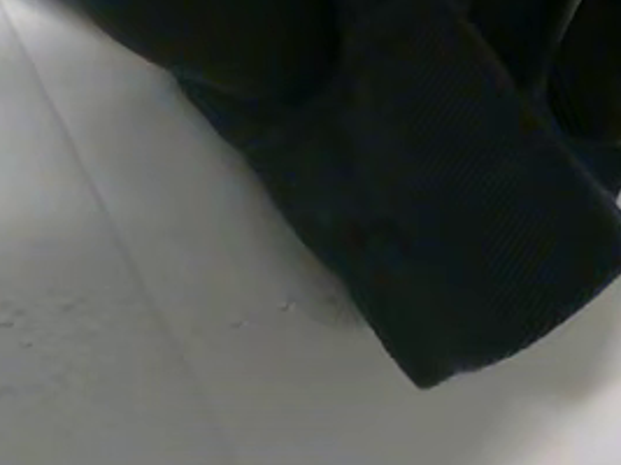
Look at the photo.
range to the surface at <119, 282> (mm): 114
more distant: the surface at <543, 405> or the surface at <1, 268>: surface at <543, 405>
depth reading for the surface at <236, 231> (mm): 126
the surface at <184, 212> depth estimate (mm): 124
